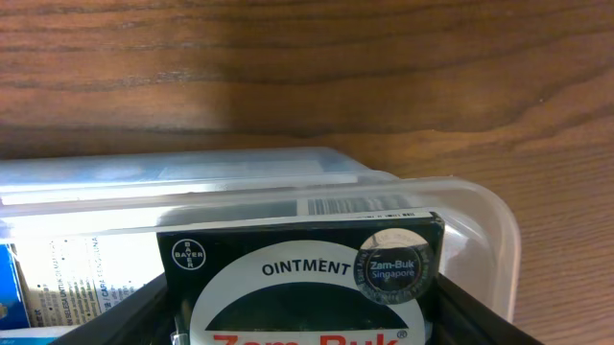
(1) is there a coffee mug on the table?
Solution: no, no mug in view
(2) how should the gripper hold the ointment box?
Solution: Grip it lightly by its sides so the carton doesn't get crushed.
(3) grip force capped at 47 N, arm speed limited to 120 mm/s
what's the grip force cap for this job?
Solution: 47 N
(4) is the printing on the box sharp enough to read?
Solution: Yes, the larger lettering is sharp and readable, though the bottom line is cut off by the frame.
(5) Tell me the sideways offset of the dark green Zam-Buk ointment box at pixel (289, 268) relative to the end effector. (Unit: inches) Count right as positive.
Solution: -0.1
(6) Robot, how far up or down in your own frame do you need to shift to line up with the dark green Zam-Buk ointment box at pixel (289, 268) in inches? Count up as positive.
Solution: 0.9
